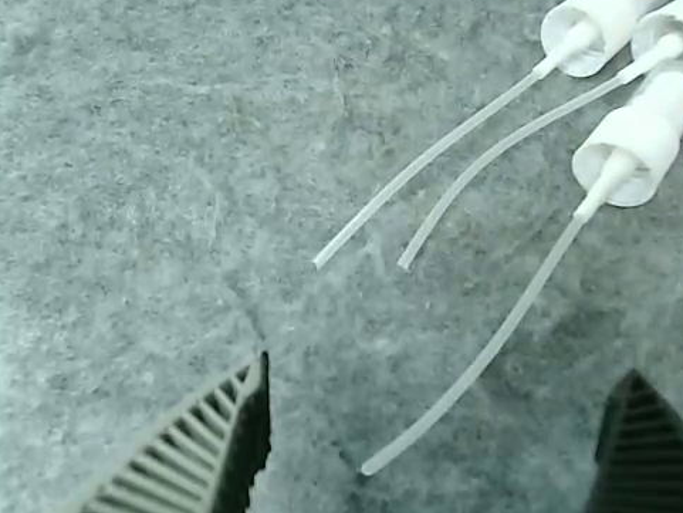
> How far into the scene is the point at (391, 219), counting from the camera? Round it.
18 centimetres.
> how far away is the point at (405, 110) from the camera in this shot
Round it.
20 centimetres.
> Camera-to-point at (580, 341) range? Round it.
17 centimetres.
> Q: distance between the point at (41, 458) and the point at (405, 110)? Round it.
14 centimetres.
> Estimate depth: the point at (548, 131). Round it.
19 centimetres.
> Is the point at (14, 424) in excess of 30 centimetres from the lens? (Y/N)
N.
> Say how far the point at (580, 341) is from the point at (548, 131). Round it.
6 centimetres.
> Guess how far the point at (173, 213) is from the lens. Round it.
19 centimetres.
